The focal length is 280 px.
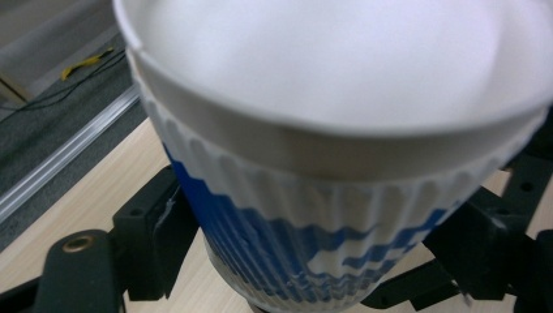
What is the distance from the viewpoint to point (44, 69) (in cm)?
143.1

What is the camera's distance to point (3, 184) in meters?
1.12

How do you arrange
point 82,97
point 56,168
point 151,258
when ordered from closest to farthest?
point 151,258 < point 56,168 < point 82,97

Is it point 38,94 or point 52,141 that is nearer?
point 52,141

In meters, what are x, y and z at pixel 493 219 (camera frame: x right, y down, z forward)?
(0.056, 0.016, 0.072)

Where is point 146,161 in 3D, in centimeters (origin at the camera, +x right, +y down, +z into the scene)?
(-20.1, 0.7, 43.5)

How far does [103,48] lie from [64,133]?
1.842ft

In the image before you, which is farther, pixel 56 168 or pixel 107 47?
pixel 107 47

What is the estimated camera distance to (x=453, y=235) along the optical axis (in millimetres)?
80

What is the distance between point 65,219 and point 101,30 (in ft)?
5.30

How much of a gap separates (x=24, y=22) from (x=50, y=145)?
54.6 centimetres

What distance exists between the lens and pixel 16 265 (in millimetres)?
360

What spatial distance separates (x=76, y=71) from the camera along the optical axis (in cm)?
143.4

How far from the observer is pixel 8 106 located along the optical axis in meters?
1.30

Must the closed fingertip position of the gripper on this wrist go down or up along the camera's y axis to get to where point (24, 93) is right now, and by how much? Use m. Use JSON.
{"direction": "up", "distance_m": 0.305}

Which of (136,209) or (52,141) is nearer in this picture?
(136,209)

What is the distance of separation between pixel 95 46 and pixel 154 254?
186.4 cm

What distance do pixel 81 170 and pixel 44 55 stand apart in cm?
79.2

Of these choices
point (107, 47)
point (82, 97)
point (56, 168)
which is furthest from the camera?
point (107, 47)

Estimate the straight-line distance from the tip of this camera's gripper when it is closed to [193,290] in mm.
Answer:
302

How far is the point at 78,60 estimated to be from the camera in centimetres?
147.4

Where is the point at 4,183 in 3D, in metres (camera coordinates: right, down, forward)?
(-1.086, 0.106, 1.120)

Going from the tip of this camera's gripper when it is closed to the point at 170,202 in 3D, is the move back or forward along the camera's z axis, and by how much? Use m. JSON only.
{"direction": "back", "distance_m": 0.037}

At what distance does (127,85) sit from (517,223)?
158.8cm

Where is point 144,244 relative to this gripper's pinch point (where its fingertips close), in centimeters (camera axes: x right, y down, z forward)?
(-4.1, 1.3, -4.7)

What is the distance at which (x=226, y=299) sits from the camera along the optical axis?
34.1 centimetres

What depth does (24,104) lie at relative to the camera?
1.31m
